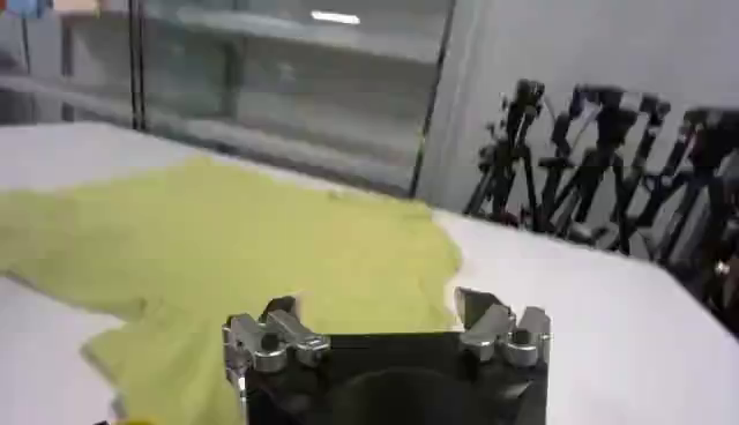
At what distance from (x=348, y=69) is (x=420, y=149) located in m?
0.635

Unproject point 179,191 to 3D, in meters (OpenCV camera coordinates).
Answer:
(-0.244, -0.036, 0.477)

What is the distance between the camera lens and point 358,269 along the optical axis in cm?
37.0

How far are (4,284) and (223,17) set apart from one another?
1337mm

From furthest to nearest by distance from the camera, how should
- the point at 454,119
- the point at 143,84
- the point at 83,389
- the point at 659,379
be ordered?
the point at 454,119 > the point at 143,84 > the point at 659,379 > the point at 83,389

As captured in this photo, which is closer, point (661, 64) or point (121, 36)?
point (661, 64)

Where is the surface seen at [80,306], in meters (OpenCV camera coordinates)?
(-0.211, 0.062, 0.271)

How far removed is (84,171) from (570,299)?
0.601 meters

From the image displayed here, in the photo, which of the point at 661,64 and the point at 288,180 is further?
the point at 661,64

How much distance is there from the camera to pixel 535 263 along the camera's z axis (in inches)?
17.11

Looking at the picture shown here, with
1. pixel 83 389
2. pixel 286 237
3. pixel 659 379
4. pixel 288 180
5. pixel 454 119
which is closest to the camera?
pixel 83 389

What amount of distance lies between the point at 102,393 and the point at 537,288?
1.194 feet

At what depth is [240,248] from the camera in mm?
373

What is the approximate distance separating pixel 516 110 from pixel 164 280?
1046 millimetres

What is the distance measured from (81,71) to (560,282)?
207.3 cm

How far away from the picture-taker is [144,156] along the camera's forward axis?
1.890 ft

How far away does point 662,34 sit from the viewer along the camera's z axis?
4.401 ft

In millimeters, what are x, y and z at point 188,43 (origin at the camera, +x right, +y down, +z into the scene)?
(-666, -633, 1362)

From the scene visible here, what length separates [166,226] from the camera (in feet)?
1.283

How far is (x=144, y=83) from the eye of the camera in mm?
1241

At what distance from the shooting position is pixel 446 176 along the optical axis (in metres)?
1.641

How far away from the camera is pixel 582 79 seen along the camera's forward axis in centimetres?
143.9

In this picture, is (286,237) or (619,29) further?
(619,29)
